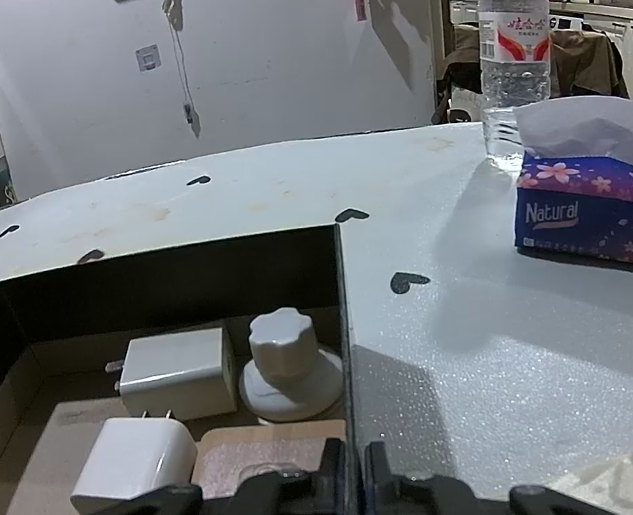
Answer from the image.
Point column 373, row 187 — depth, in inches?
18.1 in.
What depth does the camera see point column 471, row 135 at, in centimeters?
57.4 cm.
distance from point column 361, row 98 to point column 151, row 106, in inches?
19.7 in.
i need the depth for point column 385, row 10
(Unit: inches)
41.7 in.
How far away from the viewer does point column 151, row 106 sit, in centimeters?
115.9 cm.
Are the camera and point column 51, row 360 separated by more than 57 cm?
No.
